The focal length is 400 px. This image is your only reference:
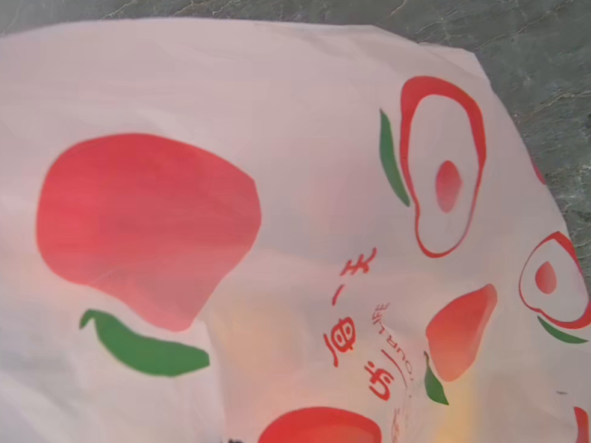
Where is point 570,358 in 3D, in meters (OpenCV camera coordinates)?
(0.145, 0.071, 0.252)

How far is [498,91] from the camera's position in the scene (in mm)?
323

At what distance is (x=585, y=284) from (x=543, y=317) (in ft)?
0.237

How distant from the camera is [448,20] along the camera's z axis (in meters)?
0.341

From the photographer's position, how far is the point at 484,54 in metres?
0.329

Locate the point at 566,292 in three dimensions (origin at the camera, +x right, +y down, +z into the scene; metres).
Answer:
(0.146, 0.038, 0.257)

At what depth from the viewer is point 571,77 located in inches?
12.33

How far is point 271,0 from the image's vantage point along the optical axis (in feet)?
1.267

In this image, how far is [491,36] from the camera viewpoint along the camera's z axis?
33.0cm

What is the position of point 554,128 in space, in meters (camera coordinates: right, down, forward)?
(0.167, -0.057, 0.311)

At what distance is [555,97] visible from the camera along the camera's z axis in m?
0.314

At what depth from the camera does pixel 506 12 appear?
0.331 m

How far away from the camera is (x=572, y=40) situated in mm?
317
